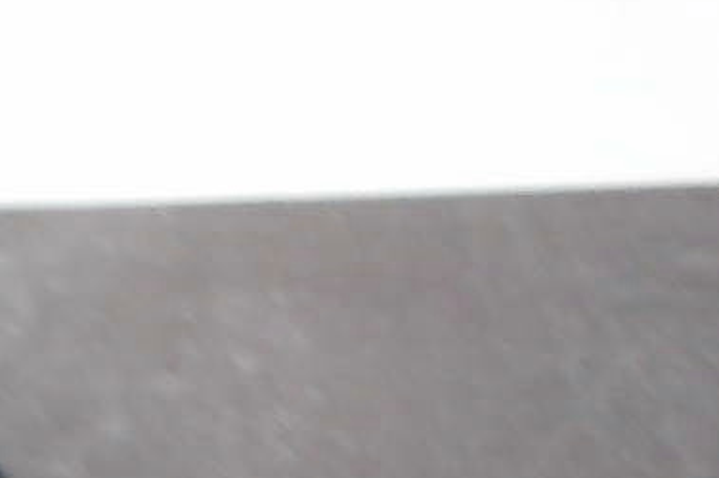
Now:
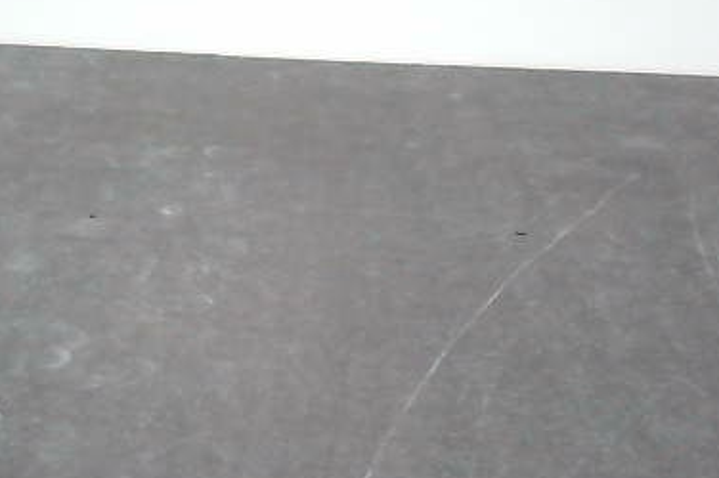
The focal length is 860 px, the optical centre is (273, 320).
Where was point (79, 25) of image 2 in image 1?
[150, 182]
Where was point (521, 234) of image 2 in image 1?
[586, 364]
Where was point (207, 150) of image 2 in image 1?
[276, 297]
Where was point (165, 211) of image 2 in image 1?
[242, 363]
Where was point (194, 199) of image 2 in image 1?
[267, 349]
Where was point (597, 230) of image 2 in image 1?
[661, 356]
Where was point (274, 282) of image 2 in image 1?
[349, 430]
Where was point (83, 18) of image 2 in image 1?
[153, 175]
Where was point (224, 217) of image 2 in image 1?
[297, 365]
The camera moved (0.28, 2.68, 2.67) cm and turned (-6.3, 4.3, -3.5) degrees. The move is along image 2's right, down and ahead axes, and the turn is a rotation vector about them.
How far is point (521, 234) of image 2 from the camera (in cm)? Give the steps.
Match in image 1: (586, 364)
Lens distortion: small
With the camera's turn undone = (586, 364) rotated by (6.3, -4.3, 3.5) degrees = (514, 286)
Shift in y = 286 − 234 = 52 px
Pixels from centre = 286 − 320 = -34 px
Depth = (focal length × move down − pixels from centre × move ahead) ÷ shift = (860 × 2.68 − (-34) × 2.67) ÷ 52 = (2304.8 − (-90.78)) ÷ 52 = 2395.58 ÷ 52 = 46.1 cm
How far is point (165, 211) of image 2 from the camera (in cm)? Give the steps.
Match in image 1: (242, 363)
Lens distortion: small
With the camera's turn undone = (242, 363) rotated by (6.3, -4.3, 3.5) degrees = (177, 264)
Shift in y = 264 − 211 = 53 px
Pixels from centre = 264 − 320 = -56 px
Depth = (focal length × move down − pixels from centre × move ahead) ÷ shift = (860 × 2.68 − (-56) × 2.67) ÷ 53 = (2304.8 − (-149.52)) ÷ 53 = 2454.32 ÷ 53 = 46.3 cm
